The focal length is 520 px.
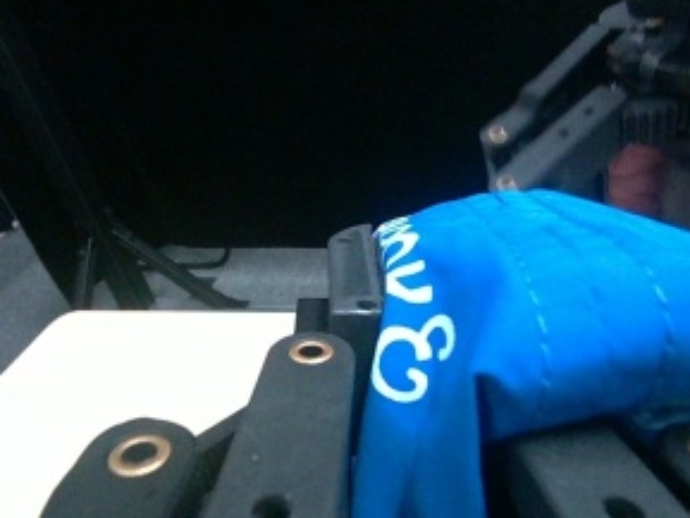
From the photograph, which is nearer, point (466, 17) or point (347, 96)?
point (466, 17)

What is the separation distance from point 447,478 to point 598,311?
0.027 metres

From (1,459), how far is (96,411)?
3.10 inches

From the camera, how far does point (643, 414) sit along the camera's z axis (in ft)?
0.211

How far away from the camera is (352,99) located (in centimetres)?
136.1

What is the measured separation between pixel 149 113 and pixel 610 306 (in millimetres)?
1641

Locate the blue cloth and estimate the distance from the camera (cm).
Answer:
[564,325], 6.3 cm

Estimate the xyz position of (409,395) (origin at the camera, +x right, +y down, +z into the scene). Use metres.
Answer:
(0.009, 0.018, 0.070)

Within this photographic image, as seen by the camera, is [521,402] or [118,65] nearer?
[521,402]

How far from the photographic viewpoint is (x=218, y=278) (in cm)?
171.3

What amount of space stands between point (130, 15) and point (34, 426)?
1256 mm

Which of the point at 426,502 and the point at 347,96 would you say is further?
the point at 347,96

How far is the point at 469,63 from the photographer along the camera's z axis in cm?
123.1

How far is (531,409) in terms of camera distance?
0.200 ft

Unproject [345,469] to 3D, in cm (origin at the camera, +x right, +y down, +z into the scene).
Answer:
(0.0, 2.3, 5.6)

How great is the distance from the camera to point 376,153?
1.440 metres

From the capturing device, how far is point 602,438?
0.202ft

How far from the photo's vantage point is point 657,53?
0.509 ft
